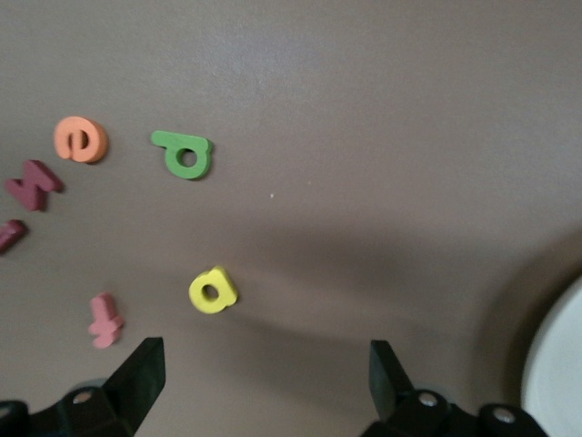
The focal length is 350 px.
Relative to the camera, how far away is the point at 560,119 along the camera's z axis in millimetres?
193

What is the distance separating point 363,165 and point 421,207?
42 mm

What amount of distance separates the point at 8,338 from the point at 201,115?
0.193 metres

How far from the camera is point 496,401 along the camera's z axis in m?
0.223

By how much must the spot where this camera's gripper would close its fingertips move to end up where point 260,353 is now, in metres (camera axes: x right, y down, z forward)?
(-0.010, 0.026, 0.060)

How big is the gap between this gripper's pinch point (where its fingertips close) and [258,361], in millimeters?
70

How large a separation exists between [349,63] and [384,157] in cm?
5.5

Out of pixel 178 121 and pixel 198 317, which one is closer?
pixel 178 121

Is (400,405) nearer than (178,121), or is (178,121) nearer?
(400,405)

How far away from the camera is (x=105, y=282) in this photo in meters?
0.219

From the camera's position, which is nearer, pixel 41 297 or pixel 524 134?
pixel 524 134

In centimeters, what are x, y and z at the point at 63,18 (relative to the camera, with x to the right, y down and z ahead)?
(-12.8, -11.1, 19.3)

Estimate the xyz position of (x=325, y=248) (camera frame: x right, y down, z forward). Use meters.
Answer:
(0.019, 0.017, 0.211)

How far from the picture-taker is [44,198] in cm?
21.0

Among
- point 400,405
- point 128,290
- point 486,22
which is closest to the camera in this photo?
point 400,405

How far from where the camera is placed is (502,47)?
0.188 m

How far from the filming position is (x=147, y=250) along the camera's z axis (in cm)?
21.5

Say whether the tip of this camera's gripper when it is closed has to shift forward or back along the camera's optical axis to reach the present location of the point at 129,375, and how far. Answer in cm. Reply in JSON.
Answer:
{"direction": "back", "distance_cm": 4.5}

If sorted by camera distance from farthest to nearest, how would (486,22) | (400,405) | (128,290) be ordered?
(128,290) > (486,22) > (400,405)

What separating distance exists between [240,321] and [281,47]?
6.42 inches

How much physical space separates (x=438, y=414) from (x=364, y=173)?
0.133 meters

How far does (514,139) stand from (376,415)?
189 millimetres

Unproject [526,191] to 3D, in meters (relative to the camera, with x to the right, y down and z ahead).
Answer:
(0.134, -0.016, 0.200)

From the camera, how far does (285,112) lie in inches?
7.80

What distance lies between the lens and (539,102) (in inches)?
7.56

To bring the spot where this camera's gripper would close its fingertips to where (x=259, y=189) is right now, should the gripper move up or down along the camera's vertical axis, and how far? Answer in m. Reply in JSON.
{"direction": "up", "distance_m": 0.077}

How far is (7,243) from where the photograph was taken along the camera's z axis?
211 millimetres
